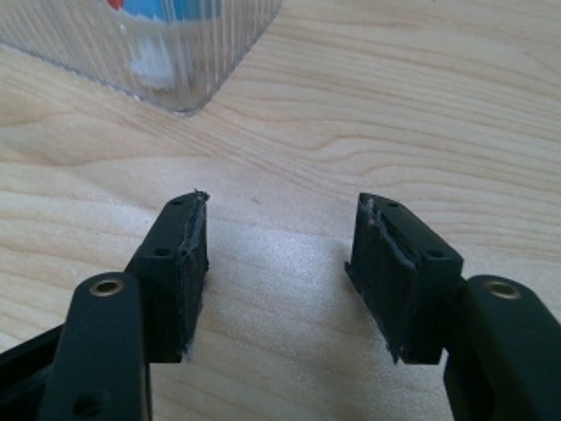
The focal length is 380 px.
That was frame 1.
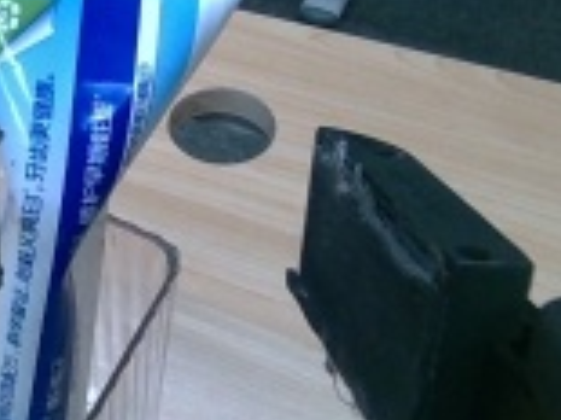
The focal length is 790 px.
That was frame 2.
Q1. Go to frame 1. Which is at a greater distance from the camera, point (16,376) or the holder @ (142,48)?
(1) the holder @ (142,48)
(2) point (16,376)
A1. 1

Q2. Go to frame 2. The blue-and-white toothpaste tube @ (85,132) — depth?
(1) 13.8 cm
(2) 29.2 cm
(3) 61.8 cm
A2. 1

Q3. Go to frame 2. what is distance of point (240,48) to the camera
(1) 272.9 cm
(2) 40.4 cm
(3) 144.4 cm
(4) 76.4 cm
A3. 2

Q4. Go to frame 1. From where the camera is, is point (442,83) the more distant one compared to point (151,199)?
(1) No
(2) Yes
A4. 2

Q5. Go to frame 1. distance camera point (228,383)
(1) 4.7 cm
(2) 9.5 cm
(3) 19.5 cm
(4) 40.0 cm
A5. 2

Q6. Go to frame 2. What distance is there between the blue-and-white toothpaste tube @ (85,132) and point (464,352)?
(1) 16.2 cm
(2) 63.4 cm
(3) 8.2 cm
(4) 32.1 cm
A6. 3

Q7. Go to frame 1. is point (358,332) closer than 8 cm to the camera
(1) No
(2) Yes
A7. 1

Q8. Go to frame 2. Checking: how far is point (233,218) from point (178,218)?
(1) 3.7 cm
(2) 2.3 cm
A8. 2

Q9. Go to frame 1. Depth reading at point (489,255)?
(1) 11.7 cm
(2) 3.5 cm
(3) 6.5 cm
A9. 1

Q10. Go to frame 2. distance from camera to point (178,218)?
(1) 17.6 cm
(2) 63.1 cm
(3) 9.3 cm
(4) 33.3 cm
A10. 4

